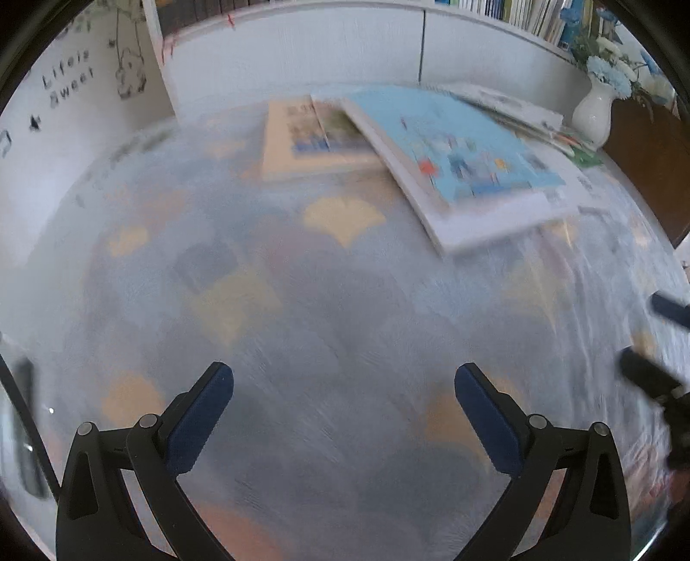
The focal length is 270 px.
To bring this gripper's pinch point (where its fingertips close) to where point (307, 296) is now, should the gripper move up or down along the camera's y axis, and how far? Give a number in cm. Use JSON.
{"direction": "up", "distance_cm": 3.0}

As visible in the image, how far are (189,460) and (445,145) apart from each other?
9.87 inches

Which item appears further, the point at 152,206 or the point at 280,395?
the point at 152,206

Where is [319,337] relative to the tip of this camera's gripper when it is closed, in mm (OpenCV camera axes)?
(-11, -9, 3)

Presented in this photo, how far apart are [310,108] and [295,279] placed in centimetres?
25.8

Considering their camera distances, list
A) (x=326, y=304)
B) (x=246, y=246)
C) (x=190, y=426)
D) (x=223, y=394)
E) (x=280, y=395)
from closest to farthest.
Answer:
(x=190, y=426)
(x=223, y=394)
(x=280, y=395)
(x=326, y=304)
(x=246, y=246)

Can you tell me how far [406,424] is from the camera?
110 mm

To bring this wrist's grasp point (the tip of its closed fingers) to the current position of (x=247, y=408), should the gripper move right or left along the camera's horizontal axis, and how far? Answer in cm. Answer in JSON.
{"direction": "left", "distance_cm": 4.7}

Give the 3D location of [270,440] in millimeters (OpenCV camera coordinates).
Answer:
(-34, 73, 108)

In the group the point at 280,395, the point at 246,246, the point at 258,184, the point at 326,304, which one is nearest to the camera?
the point at 280,395

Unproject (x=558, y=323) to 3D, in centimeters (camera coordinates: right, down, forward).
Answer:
(13.9, 2.3, 12.8)

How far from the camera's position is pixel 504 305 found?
13.7 centimetres

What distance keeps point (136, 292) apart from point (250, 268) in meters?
0.096

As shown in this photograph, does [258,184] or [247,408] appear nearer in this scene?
[247,408]

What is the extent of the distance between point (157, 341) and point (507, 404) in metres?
0.183

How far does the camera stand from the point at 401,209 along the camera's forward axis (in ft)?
0.584

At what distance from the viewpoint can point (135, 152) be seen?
31.4 centimetres

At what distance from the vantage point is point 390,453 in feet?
0.340

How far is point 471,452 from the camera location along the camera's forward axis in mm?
99

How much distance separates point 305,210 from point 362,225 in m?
0.042

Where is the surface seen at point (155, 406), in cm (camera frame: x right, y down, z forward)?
(-10.8, 6.8, 11.3)

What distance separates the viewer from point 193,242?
0.171 metres

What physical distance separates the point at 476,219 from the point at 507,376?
0.099 metres

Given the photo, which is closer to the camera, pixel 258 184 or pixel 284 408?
pixel 284 408

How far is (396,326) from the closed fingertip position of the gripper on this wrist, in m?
0.032

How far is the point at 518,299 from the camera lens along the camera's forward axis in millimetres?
138

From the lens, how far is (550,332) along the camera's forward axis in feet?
0.411
